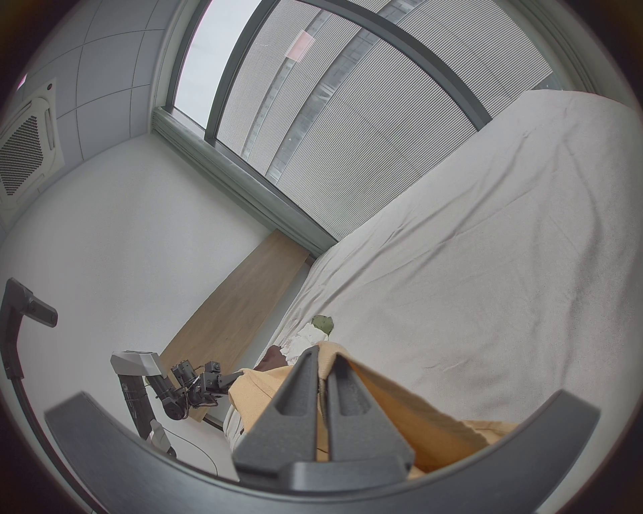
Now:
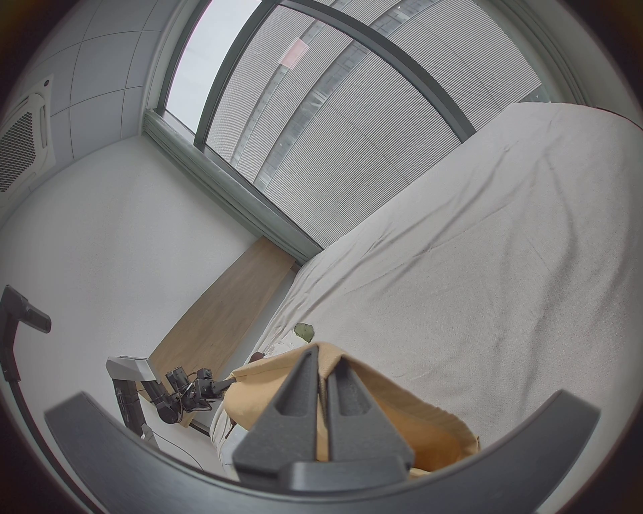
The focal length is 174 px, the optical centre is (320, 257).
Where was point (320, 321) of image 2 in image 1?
[339, 312]
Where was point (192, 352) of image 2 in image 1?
[206, 345]
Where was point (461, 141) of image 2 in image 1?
[477, 128]
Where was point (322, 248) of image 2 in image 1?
[336, 240]
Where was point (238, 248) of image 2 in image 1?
[252, 242]
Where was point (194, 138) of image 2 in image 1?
[204, 134]
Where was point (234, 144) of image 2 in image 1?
[243, 140]
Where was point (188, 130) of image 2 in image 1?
[198, 125]
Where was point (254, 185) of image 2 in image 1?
[266, 178]
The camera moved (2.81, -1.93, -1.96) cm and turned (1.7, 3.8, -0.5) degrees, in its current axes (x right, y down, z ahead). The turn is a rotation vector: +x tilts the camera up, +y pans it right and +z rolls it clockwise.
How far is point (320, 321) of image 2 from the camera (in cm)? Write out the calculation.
Match in image 1: (339, 312)
Lens distortion: small
With the camera's turn undone = (339, 312) rotated by (-1.7, -3.8, 0.5) degrees = (327, 318)
Shift in x = 327 - 320 = 7 px, too small to triangulate
Depth ≈ 63.3 cm
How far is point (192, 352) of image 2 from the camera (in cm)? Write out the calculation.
Match in image 1: (206, 345)
Lens distortion: too large to triangulate
Depth ≈ 79.6 cm
